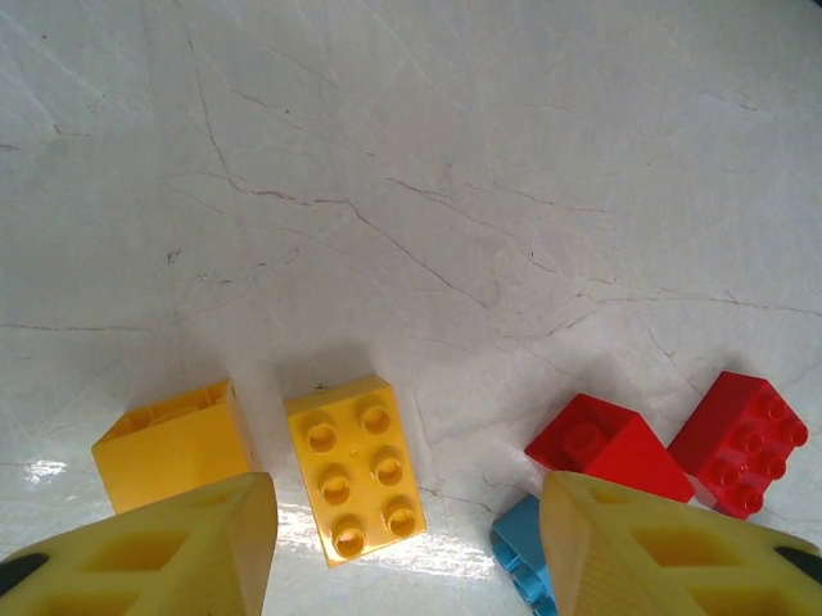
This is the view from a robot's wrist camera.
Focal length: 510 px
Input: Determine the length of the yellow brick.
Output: 49 millimetres
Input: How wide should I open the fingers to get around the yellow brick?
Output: 31 millimetres
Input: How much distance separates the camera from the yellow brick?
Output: 146 millimetres
